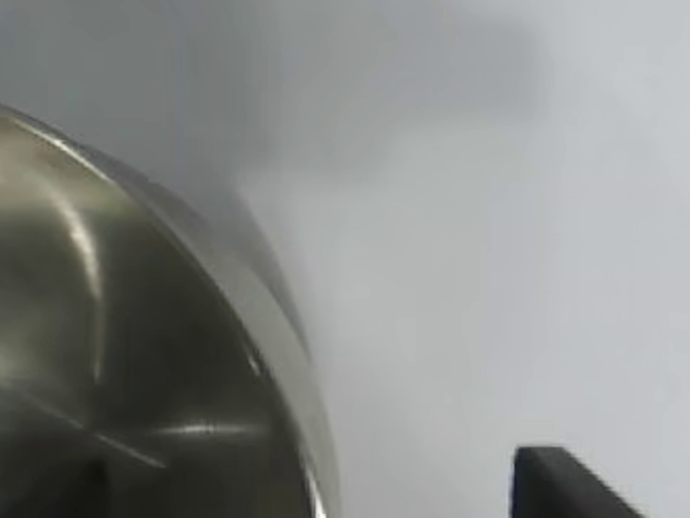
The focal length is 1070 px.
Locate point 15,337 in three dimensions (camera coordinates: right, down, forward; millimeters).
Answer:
(-94, 22, 302)

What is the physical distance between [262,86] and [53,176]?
0.203 feet

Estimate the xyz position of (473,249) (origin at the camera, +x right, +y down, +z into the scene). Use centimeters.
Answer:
(3.3, -0.2, 28.2)

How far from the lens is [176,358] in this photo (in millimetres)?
296

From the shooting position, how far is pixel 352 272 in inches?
11.35

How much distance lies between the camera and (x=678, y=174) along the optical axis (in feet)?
0.888

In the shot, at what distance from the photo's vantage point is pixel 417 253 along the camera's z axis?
0.285m

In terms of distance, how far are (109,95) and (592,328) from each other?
14.5cm

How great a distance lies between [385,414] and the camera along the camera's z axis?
0.949 feet

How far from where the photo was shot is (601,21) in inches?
10.69

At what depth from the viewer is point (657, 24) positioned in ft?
0.883

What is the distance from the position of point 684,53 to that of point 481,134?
5.2 centimetres

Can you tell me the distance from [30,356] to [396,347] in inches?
4.11

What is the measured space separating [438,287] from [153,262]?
0.079m

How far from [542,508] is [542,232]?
0.578 ft

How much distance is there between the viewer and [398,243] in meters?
0.285

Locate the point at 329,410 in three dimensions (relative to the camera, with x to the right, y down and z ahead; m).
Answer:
(-0.004, 0.041, 0.292)

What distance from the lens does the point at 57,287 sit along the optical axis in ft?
0.982
